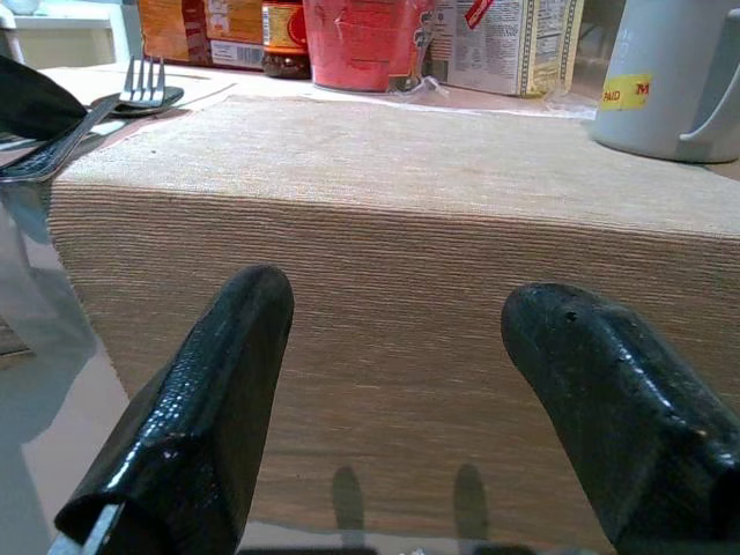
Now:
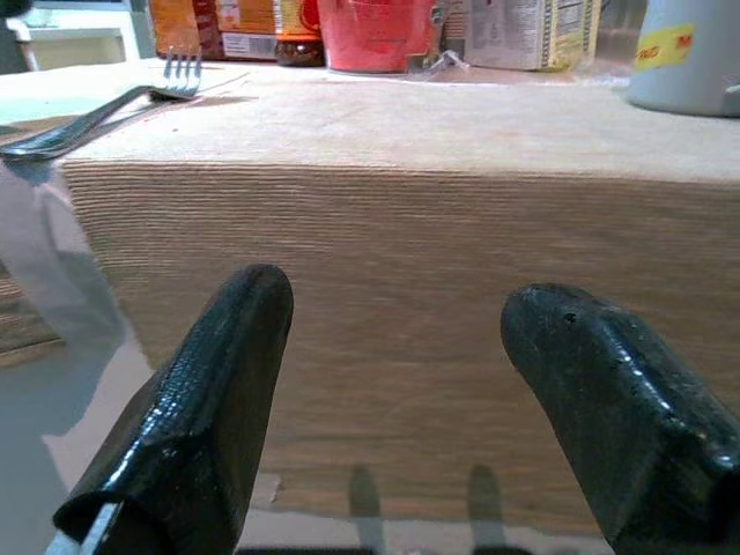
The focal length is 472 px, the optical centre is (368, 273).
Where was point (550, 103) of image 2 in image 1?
[520, 136]
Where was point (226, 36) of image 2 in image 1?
[214, 43]
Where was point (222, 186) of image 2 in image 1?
[194, 214]
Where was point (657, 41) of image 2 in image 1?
[618, 85]
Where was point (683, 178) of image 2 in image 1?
[624, 229]
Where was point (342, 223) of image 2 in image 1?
[308, 254]
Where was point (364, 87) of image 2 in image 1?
[345, 108]
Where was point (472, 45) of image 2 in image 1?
[455, 67]
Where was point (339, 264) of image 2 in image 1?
[305, 292]
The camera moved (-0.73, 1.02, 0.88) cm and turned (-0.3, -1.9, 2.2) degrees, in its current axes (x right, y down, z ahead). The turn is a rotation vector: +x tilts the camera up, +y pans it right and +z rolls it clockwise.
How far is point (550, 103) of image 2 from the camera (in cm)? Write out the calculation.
In image 1: (520, 136)
Lens distortion: small
Corrected for the turn = (520, 136) rotated by (0.3, 1.9, -2.2) degrees = (532, 126)
Disparity in y = 126 − 103 = 23 px
Pixels from centre = 126 − 273 = -147 px
Depth = (focal length × move down − pixels from centre × move ahead) ÷ disparity = (472 × 1.02 − (-147) × 0.88) ÷ 23 = (481.44 − (-129.36)) ÷ 23 = 610.8 ÷ 23 = 26.6 cm
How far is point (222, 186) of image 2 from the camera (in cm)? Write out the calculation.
In image 1: (194, 214)
Lens distortion: small
Corrected for the turn = (194, 214) rotated by (0.3, 1.9, -2.2) degrees = (209, 219)
Disparity in y = 219 − 186 = 33 px
Pixels from centre = 219 − 273 = -54 px
Depth = (focal length × move down − pixels from centre × move ahead) ÷ disparity = (472 × 1.02 − (-54) × 0.88) ÷ 33 = (481.44 − (-47.52)) ÷ 33 = 528.96 ÷ 33 = 16.0 cm
